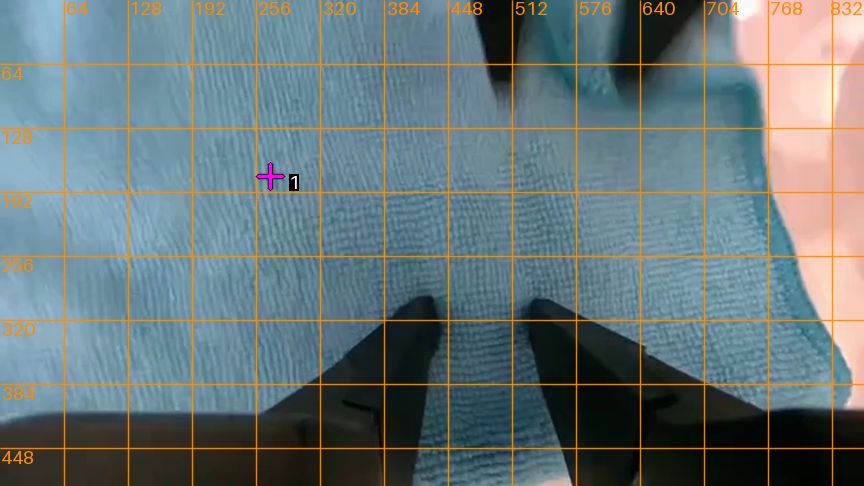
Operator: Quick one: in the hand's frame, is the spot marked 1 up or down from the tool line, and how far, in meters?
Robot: Up by 0.035 meters
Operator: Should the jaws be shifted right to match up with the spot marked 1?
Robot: No
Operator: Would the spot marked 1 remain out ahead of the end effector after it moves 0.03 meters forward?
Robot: No
